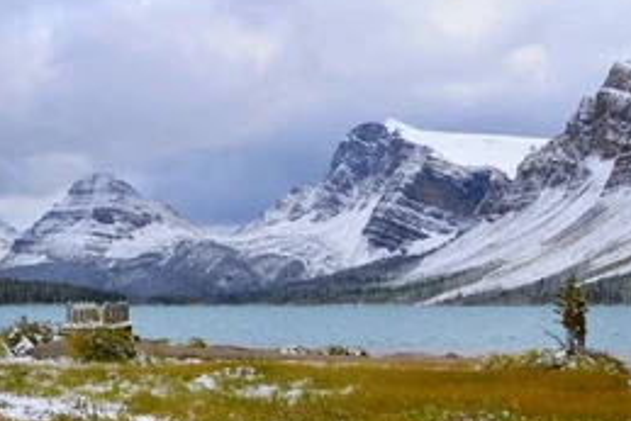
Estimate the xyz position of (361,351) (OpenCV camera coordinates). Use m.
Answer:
(3.14, 9.94, 59.70)

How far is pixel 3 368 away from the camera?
1202 inches

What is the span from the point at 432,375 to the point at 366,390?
19.6ft

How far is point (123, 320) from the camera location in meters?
61.4

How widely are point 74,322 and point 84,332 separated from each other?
13.7 metres

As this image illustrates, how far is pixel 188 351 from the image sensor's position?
5247 centimetres

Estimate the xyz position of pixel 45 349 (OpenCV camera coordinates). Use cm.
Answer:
(-1385, 716, 4278)

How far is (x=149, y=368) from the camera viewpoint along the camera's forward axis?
1291 inches

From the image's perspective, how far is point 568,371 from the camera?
2929 centimetres

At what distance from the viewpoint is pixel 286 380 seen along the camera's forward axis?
92.7 ft

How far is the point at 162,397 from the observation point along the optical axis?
21.6 m

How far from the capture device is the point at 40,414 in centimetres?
1800

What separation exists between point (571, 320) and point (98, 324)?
2689cm

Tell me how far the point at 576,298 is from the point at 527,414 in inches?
768

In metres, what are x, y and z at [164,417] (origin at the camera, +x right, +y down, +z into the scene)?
(-3.32, 4.56, 18.42)

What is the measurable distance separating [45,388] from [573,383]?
1550 centimetres

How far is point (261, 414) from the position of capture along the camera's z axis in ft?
58.3
